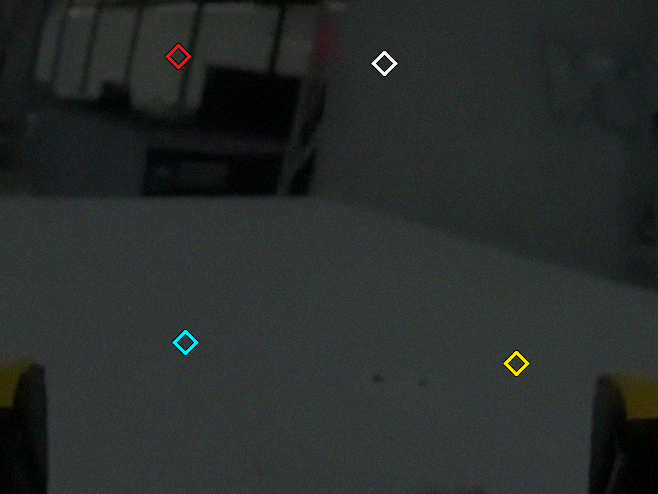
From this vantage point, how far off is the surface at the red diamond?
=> Looks like 399.4 centimetres.
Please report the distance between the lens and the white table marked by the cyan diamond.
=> It's 34.0 centimetres away.
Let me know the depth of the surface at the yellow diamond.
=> 40.9 centimetres or so.
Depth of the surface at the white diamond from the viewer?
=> About 240.9 centimetres.
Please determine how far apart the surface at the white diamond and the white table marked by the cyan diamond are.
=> They're about 234.0 centimetres apart.
